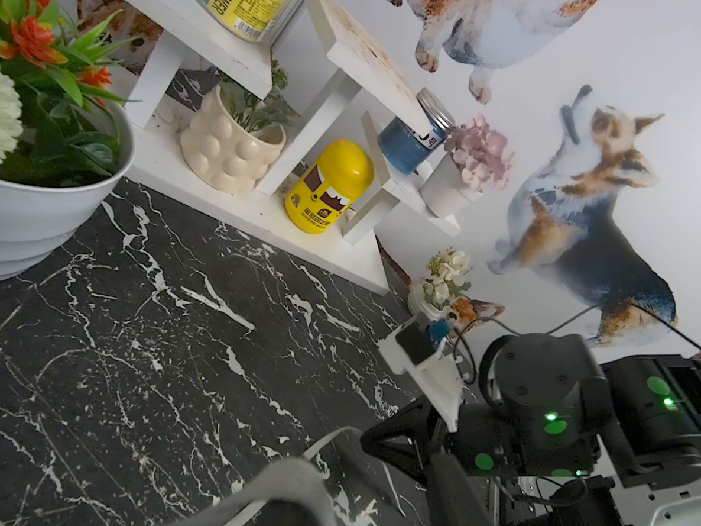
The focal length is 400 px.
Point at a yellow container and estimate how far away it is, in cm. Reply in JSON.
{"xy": [333, 183], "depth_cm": 50.1}
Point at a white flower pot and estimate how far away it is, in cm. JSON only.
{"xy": [230, 155], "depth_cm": 43.6}
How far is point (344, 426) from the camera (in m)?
0.424
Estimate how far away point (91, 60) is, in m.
0.233
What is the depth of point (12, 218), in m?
0.209
